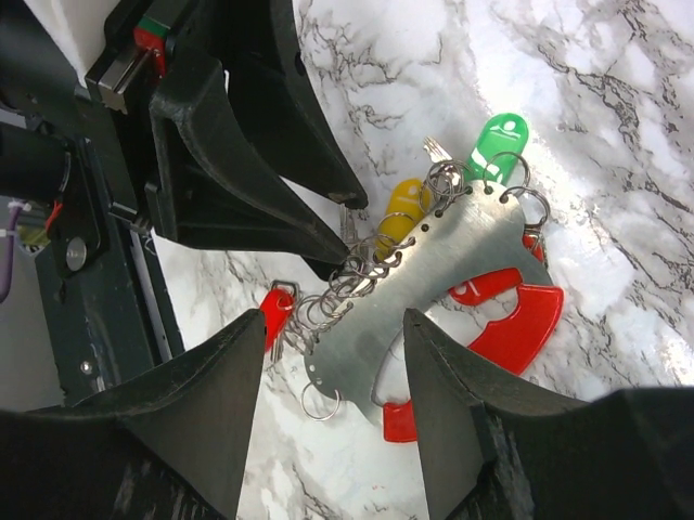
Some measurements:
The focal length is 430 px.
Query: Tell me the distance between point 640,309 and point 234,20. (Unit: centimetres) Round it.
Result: 20 centimetres
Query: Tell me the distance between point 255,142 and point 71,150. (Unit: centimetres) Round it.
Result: 29 centimetres
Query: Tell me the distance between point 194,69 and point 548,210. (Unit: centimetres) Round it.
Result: 17 centimetres
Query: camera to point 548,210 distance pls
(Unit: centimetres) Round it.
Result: 20 centimetres
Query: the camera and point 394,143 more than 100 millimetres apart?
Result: Yes
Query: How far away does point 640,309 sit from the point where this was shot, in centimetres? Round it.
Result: 18 centimetres
